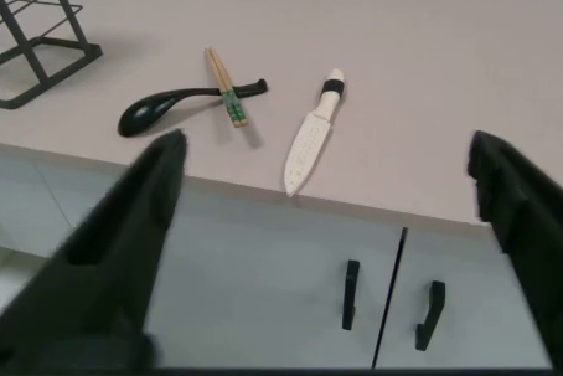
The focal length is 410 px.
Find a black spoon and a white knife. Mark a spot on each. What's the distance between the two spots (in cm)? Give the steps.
Black spoon: at (159, 112), depth ≈ 39.4 cm
White knife: at (313, 143), depth ≈ 37.7 cm
Difference in the image plane ≈ 15.3 cm
Depth difference = 39.4 − 37.7 = 1.7 cm
Total distance = √(difference in the image plane² + depth difference²) = √(15.3² + 1.7²) = 15.4 cm
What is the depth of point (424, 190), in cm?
33.8
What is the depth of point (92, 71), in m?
0.501
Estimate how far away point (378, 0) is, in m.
0.682
